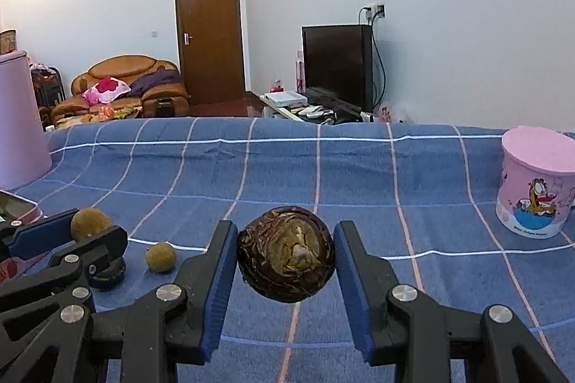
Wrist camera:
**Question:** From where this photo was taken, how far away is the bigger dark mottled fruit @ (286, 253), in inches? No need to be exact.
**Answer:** That's 4 inches.

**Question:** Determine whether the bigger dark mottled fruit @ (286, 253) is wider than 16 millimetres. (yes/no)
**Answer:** yes

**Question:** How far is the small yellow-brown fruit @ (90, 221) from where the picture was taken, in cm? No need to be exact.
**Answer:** Close to 16 centimetres.

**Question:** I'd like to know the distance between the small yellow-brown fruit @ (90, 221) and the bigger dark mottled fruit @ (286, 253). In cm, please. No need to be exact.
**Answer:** Approximately 12 centimetres.

